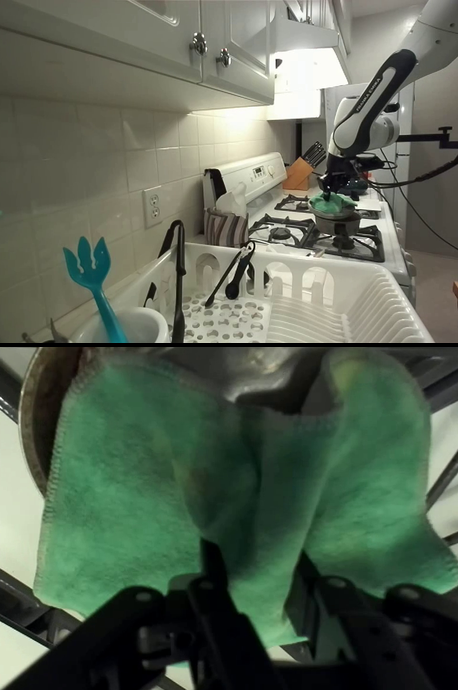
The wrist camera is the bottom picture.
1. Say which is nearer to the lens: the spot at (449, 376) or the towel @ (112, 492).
Pretty sure it's the towel @ (112, 492).
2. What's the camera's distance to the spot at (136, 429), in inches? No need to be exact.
5 inches from the camera.
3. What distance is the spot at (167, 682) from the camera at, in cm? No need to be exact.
53 centimetres.
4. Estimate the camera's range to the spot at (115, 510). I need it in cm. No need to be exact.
I'd say 15 centimetres.
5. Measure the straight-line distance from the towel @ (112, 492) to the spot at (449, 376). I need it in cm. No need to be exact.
Around 23 centimetres.
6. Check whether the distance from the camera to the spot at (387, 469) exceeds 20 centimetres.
No.
